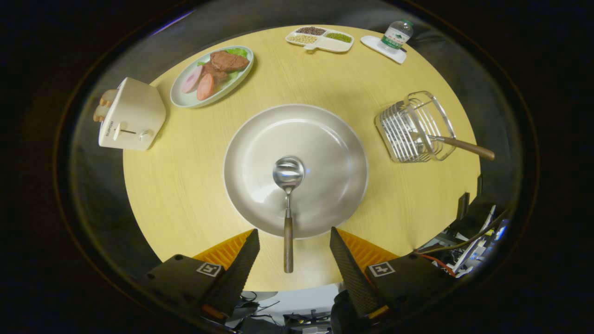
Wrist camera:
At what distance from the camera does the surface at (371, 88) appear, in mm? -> Approx. 229 mm.
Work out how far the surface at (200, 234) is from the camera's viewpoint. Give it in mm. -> Approx. 223 mm.
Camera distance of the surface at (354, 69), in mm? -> Approx. 229 mm.
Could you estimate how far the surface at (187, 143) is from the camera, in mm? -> Approx. 229 mm.
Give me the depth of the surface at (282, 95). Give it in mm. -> Approx. 230 mm.
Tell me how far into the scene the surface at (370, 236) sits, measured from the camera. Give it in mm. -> Approx. 217 mm.
